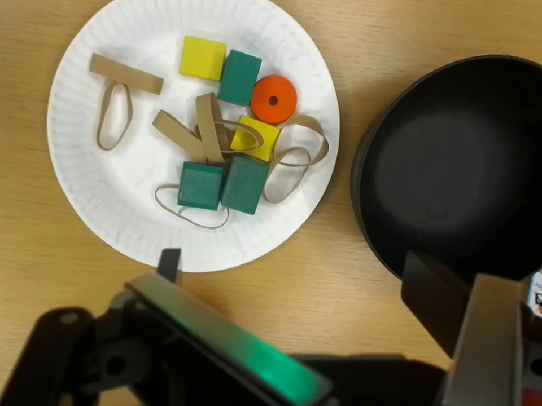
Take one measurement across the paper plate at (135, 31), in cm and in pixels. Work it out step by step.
Real size ≈ 22.9 cm
Edges: (48, 135), (339, 135)
Size in pixels = 339 - 48 = 291 px
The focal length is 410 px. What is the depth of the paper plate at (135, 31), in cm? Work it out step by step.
Distance from the camera = focal length * real size / size in pixels = 410 * 22.9 / 291 = 32.3 cm
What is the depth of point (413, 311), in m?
0.15
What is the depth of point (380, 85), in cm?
33.6
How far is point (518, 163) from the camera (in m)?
0.34
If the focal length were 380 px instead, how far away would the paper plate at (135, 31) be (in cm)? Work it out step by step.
Distance from the camera = focal length * real size / size in pixels = 380 * 22.9 / 291 = 29.9 cm
